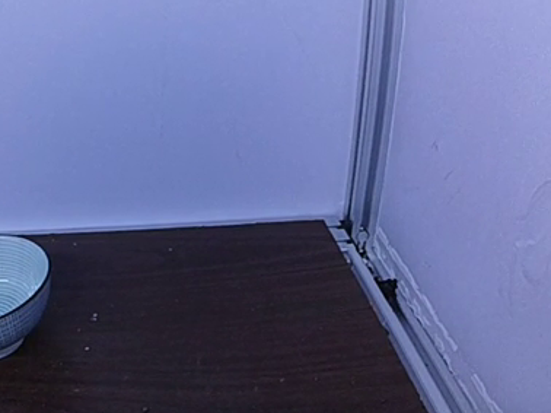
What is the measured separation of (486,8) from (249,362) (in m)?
0.30

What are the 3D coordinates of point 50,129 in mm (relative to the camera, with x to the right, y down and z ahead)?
(-217, -75, 440)

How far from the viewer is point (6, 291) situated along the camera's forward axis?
330mm

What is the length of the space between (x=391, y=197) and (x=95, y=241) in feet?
0.97

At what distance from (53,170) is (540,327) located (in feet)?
1.46

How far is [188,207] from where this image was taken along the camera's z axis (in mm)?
509

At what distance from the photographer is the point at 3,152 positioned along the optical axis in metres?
0.44

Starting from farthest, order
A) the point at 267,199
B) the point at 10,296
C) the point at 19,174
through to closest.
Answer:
the point at 267,199 > the point at 19,174 > the point at 10,296

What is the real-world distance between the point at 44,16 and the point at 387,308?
0.40 meters

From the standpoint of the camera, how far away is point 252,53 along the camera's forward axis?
451 mm

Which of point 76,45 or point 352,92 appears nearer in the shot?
point 76,45

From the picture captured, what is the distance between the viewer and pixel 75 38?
40.9 cm

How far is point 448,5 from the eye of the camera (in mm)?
358

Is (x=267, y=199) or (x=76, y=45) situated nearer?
(x=76, y=45)

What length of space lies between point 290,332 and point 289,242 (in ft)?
0.41

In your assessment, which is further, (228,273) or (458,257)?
(228,273)

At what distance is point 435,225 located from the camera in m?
0.41

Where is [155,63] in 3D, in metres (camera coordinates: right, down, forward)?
(-0.110, -0.132, 0.436)

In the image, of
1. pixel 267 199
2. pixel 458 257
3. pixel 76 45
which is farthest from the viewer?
pixel 267 199

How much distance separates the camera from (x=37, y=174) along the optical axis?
0.46 meters

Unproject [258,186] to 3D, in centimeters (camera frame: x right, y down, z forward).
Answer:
(-1.7, -2.1, 51.3)

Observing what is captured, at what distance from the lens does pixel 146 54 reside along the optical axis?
1.414 ft

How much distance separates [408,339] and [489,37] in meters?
0.26
